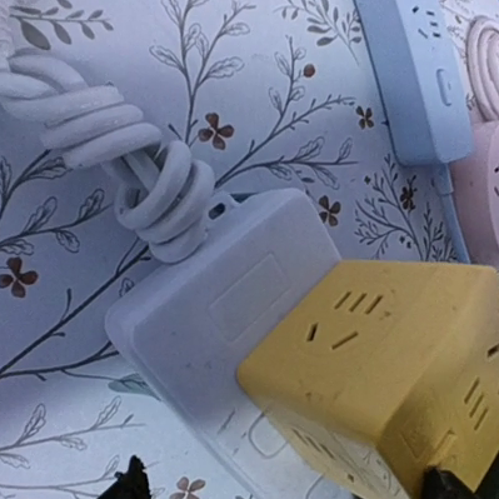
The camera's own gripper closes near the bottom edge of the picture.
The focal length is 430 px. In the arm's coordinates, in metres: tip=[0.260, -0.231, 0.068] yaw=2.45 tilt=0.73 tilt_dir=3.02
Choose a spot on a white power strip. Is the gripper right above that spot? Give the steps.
White power strip: pixel (198, 315)
Going straight down, the gripper lands at: (222, 447)
Gap right in the image ≈ -0.005 m
Gap up in the image ≈ 0.041 m
Image right, in the arm's axes = (cos(yaw), sin(yaw)) = (cos(2.45), sin(2.45)) = (-0.770, 0.638)
Image up, in the arm's axes = (-sin(yaw), cos(yaw)) = (-0.638, -0.770)
Move = gap right × image right + gap up × image up = -0.005 × (-0.770, 0.638) + 0.041 × (-0.638, -0.770) = (-0.022, -0.035) m
Target = tip + move = (0.260, -0.231) + (-0.022, -0.035) = (0.238, -0.266) m
Length of the move = √((-0.022)² + (-0.035)²) = 0.041 m
Lined up (within 0.02 m)? 0.041 ≥ 0.02, so no
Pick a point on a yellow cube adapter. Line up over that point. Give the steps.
Yellow cube adapter: pixel (387, 378)
Going straight down, the gripper lands at: (222, 447)
Gap right in the image ≈ 0.018 m
Gap up in the image ≈ 0.030 m
Image right, in the arm's axes = (cos(yaw), sin(yaw)) = (cos(2.45), sin(2.45)) = (-0.770, 0.638)
Image up, in the arm's axes = (-sin(yaw), cos(yaw)) = (-0.638, -0.770)
Move = gap right × image right + gap up × image up = 0.018 × (-0.770, 0.638) + 0.030 × (-0.638, -0.770) = (-0.033, -0.012) m
Target = tip + move = (0.260, -0.231) + (-0.033, -0.012) = (0.227, -0.243) m
Length of the move = √((-0.033)² + (-0.012)²) = 0.035 m
Lined up before the move (within 0.02 m)? 0.035 ≥ 0.02, so no
